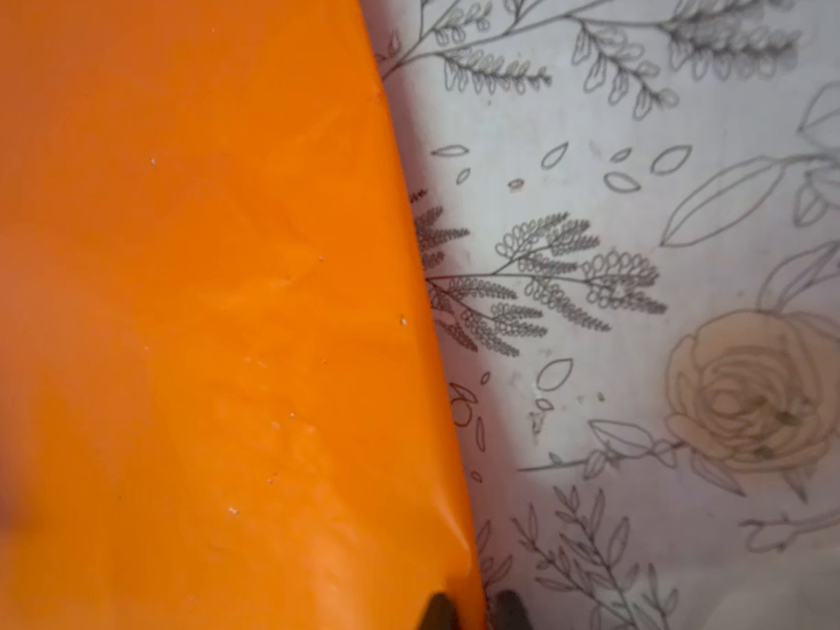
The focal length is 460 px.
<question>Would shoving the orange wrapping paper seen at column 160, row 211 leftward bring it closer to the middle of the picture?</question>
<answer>No.</answer>
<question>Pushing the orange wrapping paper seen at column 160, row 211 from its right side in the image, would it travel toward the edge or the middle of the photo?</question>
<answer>The edge.</answer>
